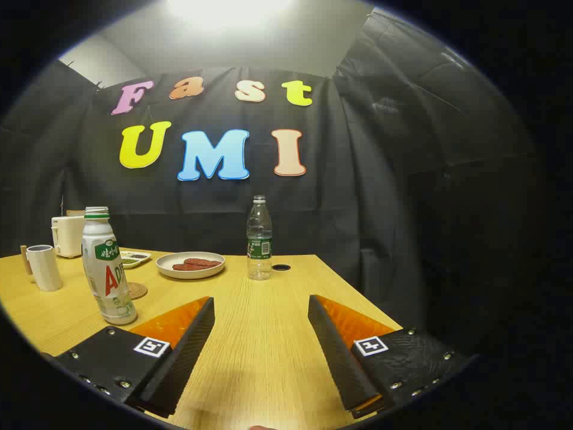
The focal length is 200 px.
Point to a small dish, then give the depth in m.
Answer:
(135, 260), 0.455 m

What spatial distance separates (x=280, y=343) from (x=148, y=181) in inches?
39.43

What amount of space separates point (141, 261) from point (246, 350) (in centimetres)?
49.3

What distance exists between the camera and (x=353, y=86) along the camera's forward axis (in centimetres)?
83.5

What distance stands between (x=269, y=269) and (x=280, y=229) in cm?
43.5

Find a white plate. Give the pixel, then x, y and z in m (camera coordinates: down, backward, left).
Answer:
(190, 266), at (0.158, -0.465, 0.257)

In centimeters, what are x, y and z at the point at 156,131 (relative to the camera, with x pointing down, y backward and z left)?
(-54.7, -81.6, 69.8)

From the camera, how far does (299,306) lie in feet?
1.024

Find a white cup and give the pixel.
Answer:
(43, 267)

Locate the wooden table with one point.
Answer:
(260, 334)

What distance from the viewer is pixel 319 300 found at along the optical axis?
13.5 cm

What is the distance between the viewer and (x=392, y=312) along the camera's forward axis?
662 millimetres

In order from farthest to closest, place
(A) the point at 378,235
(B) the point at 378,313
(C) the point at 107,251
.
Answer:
1. (A) the point at 378,235
2. (B) the point at 378,313
3. (C) the point at 107,251

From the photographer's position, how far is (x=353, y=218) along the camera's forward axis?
0.876 meters

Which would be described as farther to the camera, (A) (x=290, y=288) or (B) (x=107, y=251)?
(A) (x=290, y=288)

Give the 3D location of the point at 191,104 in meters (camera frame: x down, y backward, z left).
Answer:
(-0.733, -0.842, 0.507)

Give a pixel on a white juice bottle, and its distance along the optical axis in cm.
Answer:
[107,269], 16.4 cm

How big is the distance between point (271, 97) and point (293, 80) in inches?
9.61

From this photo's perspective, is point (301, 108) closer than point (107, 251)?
No

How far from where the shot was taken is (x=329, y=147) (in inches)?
36.70

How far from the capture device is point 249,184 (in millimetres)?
880

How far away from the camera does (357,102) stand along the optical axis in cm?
83.7

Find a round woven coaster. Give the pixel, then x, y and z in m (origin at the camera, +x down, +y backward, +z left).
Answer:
(137, 291), at (0.181, -0.289, 0.305)
